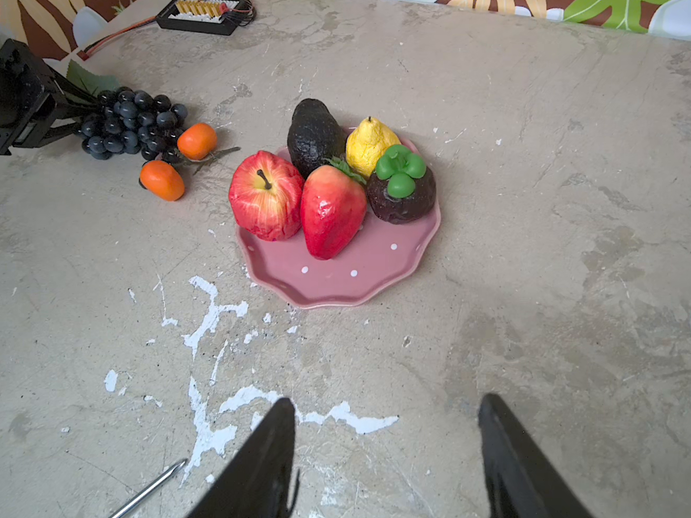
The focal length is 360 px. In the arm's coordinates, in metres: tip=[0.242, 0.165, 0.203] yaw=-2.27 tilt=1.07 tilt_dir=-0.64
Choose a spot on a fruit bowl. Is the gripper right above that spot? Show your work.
Fruit bowl: pixel (344, 286)
Where the gripper would land: (412, 453)
Offset right in the image ~ -0.052 m
Offset up in the image ~ 0.117 m
Image right, in the arm's axes = (cos(yaw), sin(yaw)) = (cos(-2.27), sin(-2.27)) = (-0.644, -0.765)
Image up, in the arm's axes = (-sin(yaw), cos(yaw)) = (0.765, -0.644)
Move = offset right * image right + offset up * image up = -0.052 * (-0.644, -0.765) + 0.117 * (0.765, -0.644) = (0.123, -0.036) m
New position = tip + move = (0.242, 0.165) + (0.123, -0.036) = (0.365, 0.129) m
Length of the move = sqrt(0.123**2 + (-0.036)**2) = 0.128 m
Lined up (within 0.02 m)? 0.128 >= 0.02, so no
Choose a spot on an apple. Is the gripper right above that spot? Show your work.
Apple: pixel (266, 196)
Where the gripper would land: (412, 453)
Offset right in the image ~ -0.108 m
Offset up in the image ~ 0.166 m
Image right, in the arm's axes = (cos(yaw), sin(yaw)) = (cos(-2.27), sin(-2.27)) = (-0.644, -0.765)
Image up, in the arm's axes = (-sin(yaw), cos(yaw)) = (0.765, -0.644)
Move = offset right * image right + offset up * image up = -0.108 * (-0.644, -0.765) + 0.166 * (0.765, -0.644) = (0.197, -0.024) m
New position = tip + move = (0.242, 0.165) + (0.197, -0.024) = (0.439, 0.141) m
Length of the move = sqrt(0.197**2 + (-0.024)**2) = 0.198 m
Lined up (within 0.02 m)? 0.198 >= 0.02, so no
